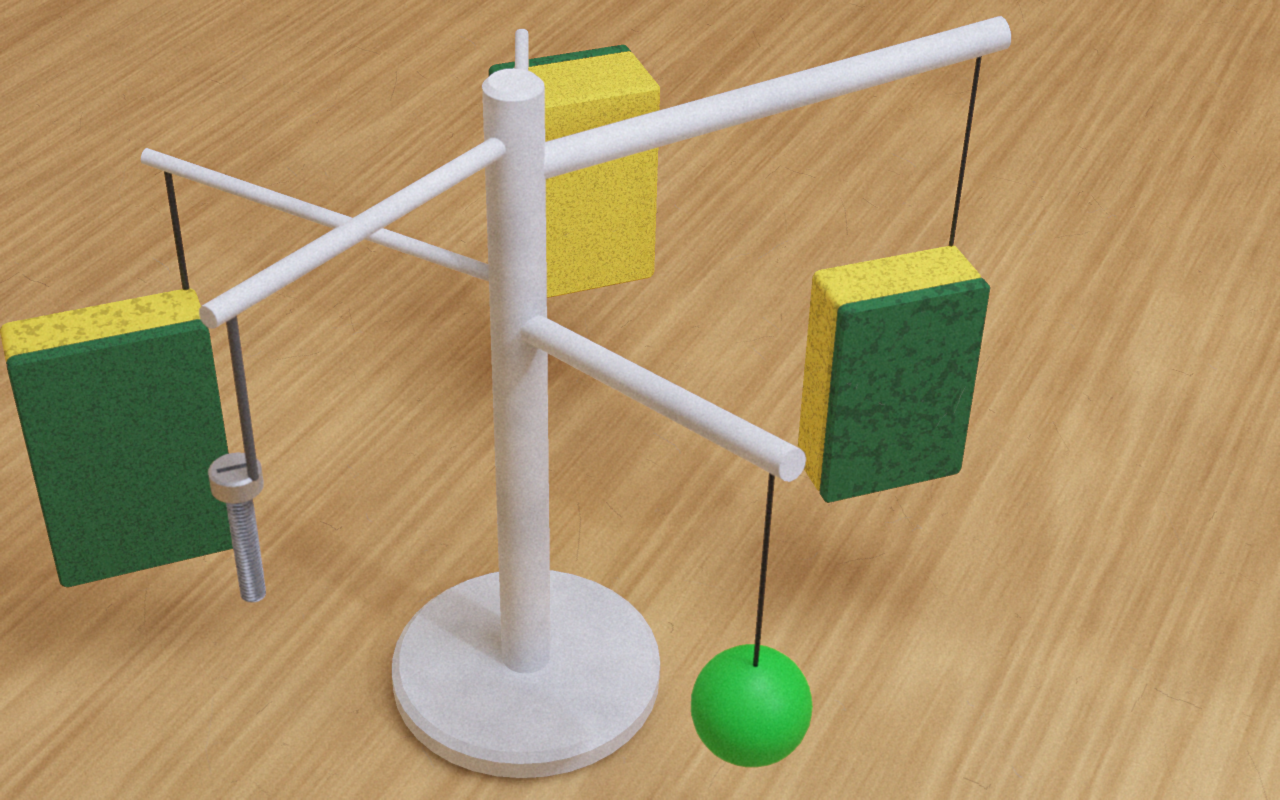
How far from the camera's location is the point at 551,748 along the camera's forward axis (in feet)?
2.262

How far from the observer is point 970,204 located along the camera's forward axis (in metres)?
1.030

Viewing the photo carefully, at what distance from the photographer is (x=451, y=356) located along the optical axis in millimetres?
907

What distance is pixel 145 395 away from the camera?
651 millimetres

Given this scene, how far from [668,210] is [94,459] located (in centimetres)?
43.6

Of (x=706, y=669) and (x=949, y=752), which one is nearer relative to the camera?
(x=706, y=669)

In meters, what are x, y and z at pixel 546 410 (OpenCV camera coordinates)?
(-0.033, 0.004, 0.648)

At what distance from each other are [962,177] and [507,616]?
23.7 cm

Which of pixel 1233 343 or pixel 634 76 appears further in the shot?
pixel 1233 343

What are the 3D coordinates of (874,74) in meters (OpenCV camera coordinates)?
(0.078, -0.109, 0.613)

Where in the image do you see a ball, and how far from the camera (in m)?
(751, 706), 0.580 m

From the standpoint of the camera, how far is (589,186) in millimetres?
781

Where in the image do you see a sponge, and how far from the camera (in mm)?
(890, 371), 668 mm

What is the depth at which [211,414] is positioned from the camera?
0.666 meters

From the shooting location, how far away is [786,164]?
1.061 m

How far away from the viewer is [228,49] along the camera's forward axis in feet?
3.799

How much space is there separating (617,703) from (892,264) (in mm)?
198

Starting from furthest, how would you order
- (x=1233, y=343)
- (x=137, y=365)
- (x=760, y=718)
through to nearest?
(x=1233, y=343), (x=137, y=365), (x=760, y=718)

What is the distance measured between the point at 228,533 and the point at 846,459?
9.31 inches
